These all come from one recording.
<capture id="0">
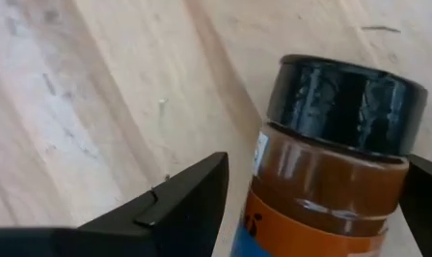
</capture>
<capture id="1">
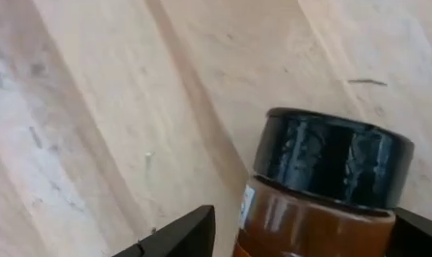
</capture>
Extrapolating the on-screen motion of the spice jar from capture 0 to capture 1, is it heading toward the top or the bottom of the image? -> The bottom
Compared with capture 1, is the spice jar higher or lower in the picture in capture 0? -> Higher
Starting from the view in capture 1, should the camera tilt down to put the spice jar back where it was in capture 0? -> Yes
